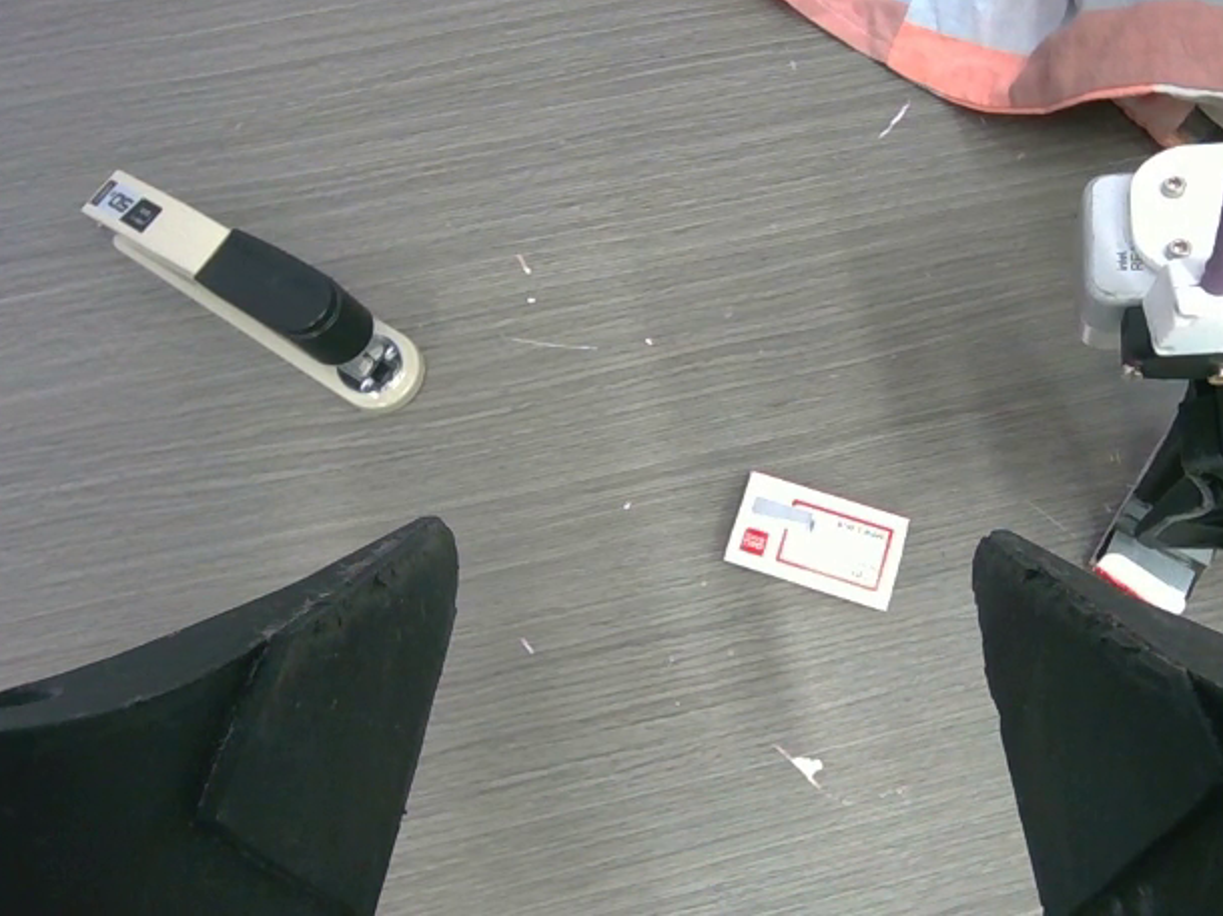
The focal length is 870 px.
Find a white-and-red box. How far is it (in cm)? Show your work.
Location: (808, 536)
Edge pixels: (738, 516), (897, 566)
Size in pixels = √((897 − 738)² + (566 − 516)²) = 167 px
True size ≈ 6.7 cm
Distance from the camera = focal length × true size ÷ size in pixels = 870 × 6.7 ÷ 167 = 34.9 cm
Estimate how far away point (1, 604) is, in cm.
35.0
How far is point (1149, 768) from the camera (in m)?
0.086
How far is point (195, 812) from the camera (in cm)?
7.5
